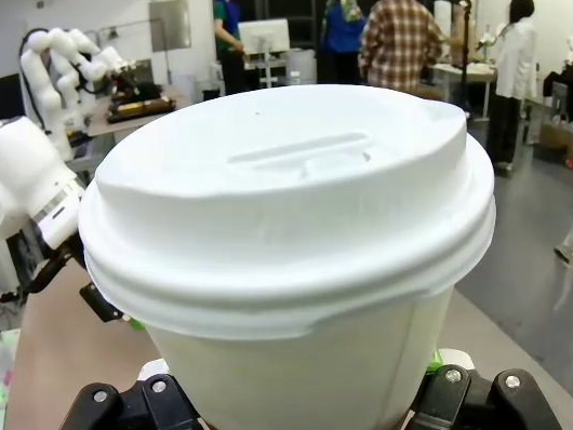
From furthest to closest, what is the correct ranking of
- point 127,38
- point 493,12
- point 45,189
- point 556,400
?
point 493,12
point 127,38
point 556,400
point 45,189

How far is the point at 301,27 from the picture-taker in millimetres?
6454

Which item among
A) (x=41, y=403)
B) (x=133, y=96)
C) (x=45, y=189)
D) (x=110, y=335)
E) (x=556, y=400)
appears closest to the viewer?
(x=45, y=189)

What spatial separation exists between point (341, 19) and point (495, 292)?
352.5 cm

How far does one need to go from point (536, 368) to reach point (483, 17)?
24.518 feet

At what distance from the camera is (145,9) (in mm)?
5430

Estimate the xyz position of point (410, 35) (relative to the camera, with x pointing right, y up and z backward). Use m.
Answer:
(0.779, 1.134, -2.224)

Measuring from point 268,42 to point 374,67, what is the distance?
290.2 centimetres

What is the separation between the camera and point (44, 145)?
1.461ft

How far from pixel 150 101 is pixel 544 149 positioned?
169.22 inches

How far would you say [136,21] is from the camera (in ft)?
17.916

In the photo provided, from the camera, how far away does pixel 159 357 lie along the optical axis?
584 mm

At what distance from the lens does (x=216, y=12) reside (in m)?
3.961

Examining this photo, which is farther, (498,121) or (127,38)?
(127,38)

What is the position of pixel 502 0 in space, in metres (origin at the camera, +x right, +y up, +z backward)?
(4.071, 4.060, -5.877)

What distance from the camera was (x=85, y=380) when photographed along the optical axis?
1.749ft

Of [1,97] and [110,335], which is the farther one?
[1,97]

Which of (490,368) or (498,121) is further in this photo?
(498,121)

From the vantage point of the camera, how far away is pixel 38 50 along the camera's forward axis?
1610mm

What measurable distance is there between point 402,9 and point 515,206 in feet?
5.779

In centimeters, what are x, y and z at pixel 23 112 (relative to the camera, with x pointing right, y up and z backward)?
(-189.1, 74.4, -233.0)

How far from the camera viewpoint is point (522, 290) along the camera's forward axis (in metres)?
1.935

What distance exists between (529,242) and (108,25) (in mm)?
6244
